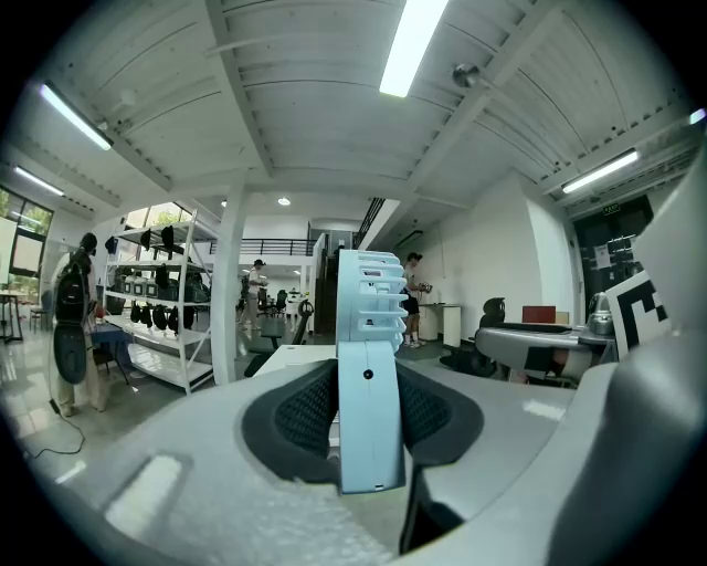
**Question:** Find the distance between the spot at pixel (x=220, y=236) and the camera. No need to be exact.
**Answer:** Judging by eye, the spot at pixel (x=220, y=236) is 166 cm from the camera.

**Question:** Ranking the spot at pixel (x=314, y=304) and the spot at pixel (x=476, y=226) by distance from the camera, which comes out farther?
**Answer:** Ranking the spot at pixel (x=314, y=304) and the spot at pixel (x=476, y=226) by depth, the farther comes out as the spot at pixel (x=314, y=304).

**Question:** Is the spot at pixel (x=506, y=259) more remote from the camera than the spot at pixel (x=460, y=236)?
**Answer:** no

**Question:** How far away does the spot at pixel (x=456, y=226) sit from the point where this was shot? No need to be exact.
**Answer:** Relative to the camera, the spot at pixel (x=456, y=226) sits at a depth of 281 cm.

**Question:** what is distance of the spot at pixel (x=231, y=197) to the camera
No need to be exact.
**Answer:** The estimated depth of the spot at pixel (x=231, y=197) from the camera is 174 cm.

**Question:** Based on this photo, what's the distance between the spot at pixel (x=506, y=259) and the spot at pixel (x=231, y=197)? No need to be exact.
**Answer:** The distance from the spot at pixel (x=506, y=259) to the spot at pixel (x=231, y=197) is 377 cm.

